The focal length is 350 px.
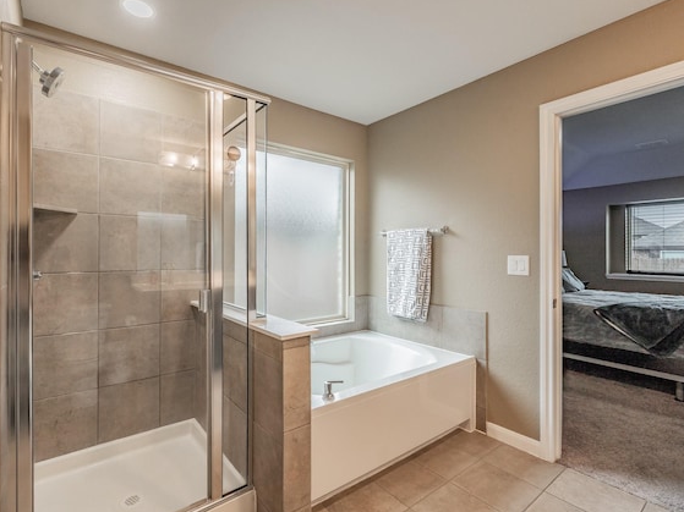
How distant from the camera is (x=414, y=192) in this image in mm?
2845

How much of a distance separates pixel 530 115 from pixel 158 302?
8.21ft

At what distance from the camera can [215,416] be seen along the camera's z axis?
162 cm

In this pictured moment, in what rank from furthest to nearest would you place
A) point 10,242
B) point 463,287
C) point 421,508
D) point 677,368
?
point 677,368 → point 463,287 → point 421,508 → point 10,242

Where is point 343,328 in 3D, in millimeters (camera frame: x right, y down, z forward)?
(7, 627, 3048)

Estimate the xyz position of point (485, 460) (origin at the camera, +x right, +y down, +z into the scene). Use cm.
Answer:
(83, 119, 207)

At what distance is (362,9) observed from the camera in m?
1.71

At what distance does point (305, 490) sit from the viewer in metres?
1.51

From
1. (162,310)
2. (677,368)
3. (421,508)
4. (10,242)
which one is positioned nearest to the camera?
(10,242)

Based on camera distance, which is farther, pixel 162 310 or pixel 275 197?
pixel 275 197

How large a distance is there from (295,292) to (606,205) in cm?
521

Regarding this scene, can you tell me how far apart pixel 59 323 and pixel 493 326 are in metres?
2.54

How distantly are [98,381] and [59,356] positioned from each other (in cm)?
25

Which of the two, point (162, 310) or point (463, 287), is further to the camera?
point (463, 287)

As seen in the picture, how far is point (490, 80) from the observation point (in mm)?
2338

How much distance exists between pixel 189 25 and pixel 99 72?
51 centimetres

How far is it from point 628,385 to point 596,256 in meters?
2.95

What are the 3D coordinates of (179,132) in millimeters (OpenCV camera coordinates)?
(-942, -713, 2006)

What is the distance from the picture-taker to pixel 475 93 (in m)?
2.42

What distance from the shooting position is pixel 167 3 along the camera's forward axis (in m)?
1.62

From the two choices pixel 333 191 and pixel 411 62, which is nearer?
pixel 411 62

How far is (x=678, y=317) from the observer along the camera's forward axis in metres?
2.94

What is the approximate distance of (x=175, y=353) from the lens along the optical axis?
208 cm
